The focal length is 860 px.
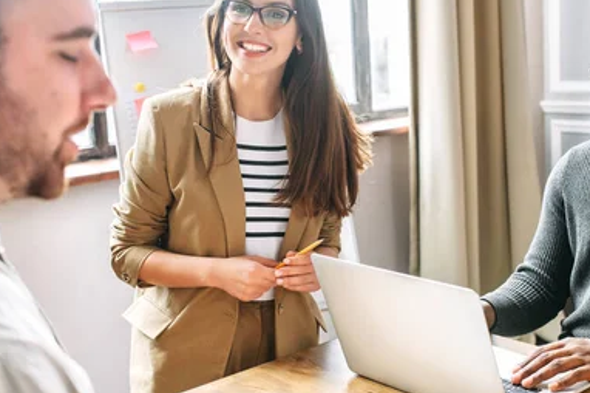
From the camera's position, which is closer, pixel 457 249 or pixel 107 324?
pixel 107 324

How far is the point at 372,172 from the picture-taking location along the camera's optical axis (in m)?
3.23

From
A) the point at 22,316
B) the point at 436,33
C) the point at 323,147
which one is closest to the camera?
the point at 22,316

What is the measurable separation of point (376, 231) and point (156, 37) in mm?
1289

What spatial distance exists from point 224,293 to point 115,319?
0.86m

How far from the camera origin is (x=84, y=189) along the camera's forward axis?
8.03 feet

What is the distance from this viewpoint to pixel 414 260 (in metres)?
3.24

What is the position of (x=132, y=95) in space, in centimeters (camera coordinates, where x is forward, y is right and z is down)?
(229, -43, -27)

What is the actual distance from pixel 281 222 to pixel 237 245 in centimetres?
12

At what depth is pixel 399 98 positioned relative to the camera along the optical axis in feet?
11.7

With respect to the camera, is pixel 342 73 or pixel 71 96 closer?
pixel 71 96

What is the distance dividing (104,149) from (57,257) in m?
0.39

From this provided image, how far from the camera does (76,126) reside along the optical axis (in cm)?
78

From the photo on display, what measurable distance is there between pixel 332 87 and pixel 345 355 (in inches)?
27.5

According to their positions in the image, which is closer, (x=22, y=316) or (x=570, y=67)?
(x=22, y=316)

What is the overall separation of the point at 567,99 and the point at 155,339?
2.21m

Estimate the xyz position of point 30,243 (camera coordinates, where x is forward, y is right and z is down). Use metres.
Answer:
(2.34, -0.71, 0.13)

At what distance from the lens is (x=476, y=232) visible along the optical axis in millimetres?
3193

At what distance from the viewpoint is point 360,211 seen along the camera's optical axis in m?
3.21

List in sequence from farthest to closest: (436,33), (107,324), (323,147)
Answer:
(436,33) → (107,324) → (323,147)

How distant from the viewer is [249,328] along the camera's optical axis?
5.94ft

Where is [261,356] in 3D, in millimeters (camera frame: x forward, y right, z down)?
(1833, -70, 339)

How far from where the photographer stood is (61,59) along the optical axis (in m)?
0.74
